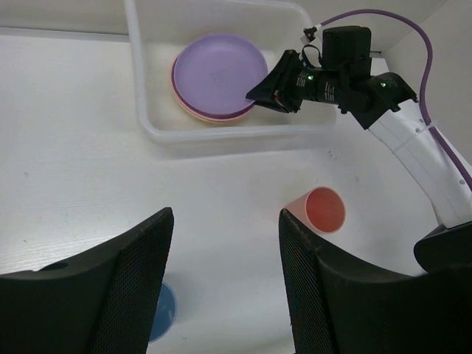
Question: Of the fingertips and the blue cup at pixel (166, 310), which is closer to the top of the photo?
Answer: the fingertips

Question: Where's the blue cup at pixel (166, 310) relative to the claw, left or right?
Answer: left

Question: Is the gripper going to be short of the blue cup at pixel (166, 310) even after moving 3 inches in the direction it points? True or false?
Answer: false

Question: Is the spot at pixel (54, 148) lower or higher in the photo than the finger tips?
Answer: higher

